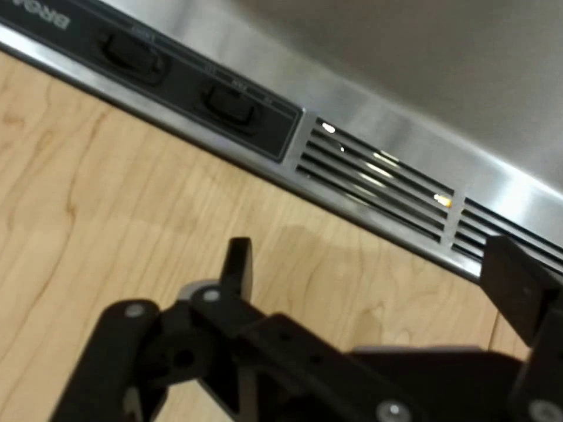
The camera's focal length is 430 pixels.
Query: Range to the black control panel at (187, 77)?
(A) 20 cm
(B) 10 cm
Result: (A)
Query: Does the point at (448, 327) lie farther from the camera than the point at (112, 218)?
(A) Yes
(B) No
Result: (A)
Query: What is the distance between the camera and the point at (16, 272)?
(A) 34 cm
(B) 17 cm
(C) 4 cm
(D) 8 cm
Result: (B)
Query: What's the 3D distance the point at (448, 327) to the point at (112, 218)?
(A) 36 cm
(B) 165 cm
(C) 17 cm
(D) 77 cm
Result: (C)
